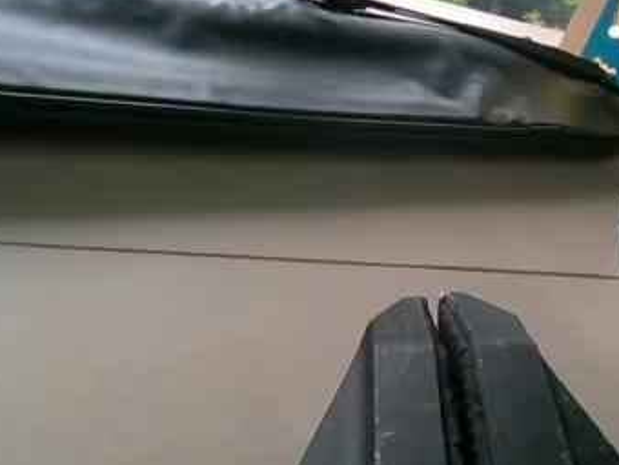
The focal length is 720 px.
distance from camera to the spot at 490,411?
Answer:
6.6 cm
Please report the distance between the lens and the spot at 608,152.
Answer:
41.1 cm
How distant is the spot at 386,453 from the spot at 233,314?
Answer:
13.3 cm
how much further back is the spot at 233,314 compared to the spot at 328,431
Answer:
12.3 cm
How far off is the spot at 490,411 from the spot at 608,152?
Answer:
38.5 cm
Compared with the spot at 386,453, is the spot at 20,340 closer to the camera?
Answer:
No
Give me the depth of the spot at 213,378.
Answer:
17.2 cm
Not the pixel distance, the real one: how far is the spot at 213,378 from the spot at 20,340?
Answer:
4.4 cm
